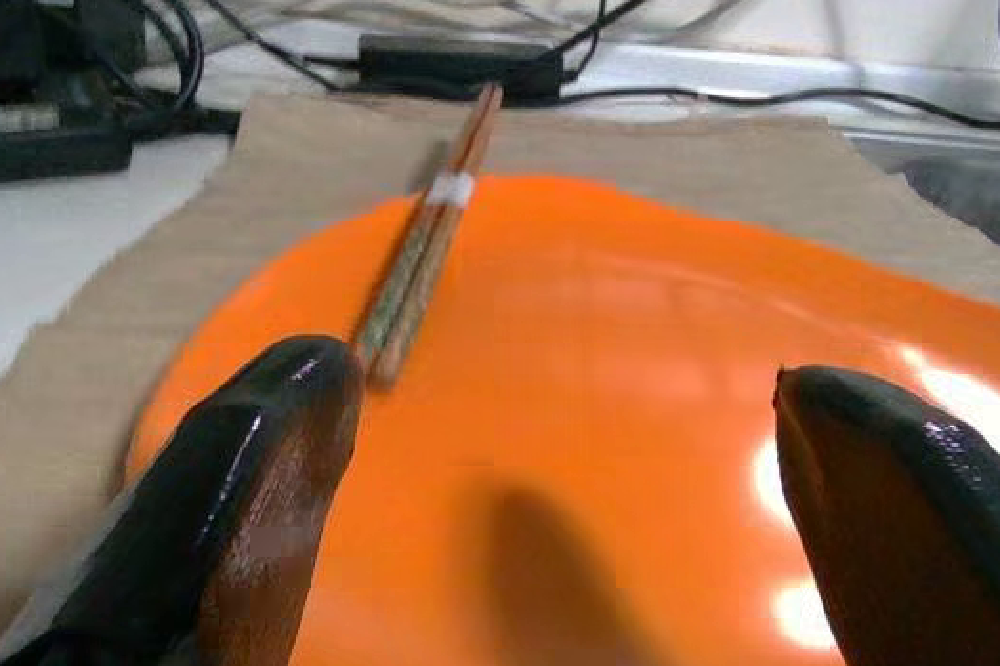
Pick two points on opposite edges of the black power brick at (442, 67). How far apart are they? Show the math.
Real size ≈ 13.5 cm
Endpoints: (357, 62), (561, 76)
Size in the image = √((561 - 357)² + (76 - 62)²) = 204 px
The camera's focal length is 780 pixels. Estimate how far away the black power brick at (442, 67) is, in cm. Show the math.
Distance from the camera = focal length · real size / size in the image = 780 · 13.5 / 204 = 51.6 cm
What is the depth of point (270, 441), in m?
0.073
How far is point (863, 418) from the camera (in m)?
0.080
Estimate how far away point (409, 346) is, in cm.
20.0
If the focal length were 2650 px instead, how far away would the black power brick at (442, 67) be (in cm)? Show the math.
Distance from the camera = focal length · real size / size in the image = 2650 · 13.5 / 204 = 175.4 cm
